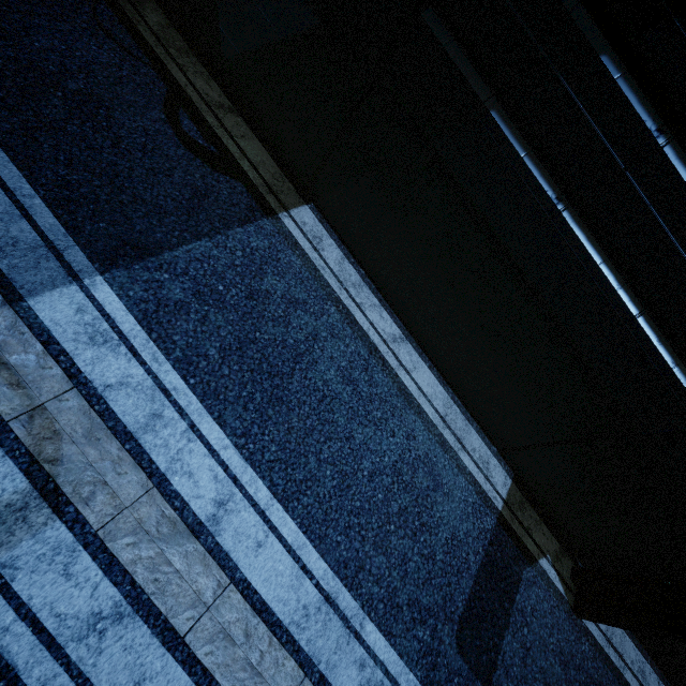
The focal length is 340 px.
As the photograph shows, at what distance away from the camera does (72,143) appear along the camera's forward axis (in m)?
4.28

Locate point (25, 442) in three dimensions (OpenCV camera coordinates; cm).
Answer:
(-282, 88, 305)

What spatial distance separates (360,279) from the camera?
6191 millimetres

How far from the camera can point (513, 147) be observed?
386 centimetres

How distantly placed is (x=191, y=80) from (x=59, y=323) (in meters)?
4.74

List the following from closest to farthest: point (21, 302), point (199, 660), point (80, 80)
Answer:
point (199, 660) → point (21, 302) → point (80, 80)

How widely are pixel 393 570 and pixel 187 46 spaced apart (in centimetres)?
895

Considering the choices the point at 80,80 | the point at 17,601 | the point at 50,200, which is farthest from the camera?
the point at 80,80

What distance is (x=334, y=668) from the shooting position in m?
3.73

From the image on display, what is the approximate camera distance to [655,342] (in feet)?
13.0

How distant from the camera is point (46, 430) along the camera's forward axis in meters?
3.15

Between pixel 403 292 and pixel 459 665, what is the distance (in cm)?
535

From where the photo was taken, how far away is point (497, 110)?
3826 millimetres

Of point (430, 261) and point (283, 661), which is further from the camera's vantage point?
point (430, 261)

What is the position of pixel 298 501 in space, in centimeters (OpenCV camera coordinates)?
(-54, 192, 416)

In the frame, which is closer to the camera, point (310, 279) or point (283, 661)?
point (283, 661)

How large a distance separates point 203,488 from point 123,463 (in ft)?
2.66

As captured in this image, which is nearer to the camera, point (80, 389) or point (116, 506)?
point (116, 506)

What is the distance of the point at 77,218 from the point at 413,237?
4.41 m

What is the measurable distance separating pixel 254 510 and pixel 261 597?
0.84 metres

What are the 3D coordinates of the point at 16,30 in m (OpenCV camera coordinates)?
(-4.21, -4.03, 4.42)

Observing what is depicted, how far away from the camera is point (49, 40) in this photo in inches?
182

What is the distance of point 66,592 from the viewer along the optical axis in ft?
9.41
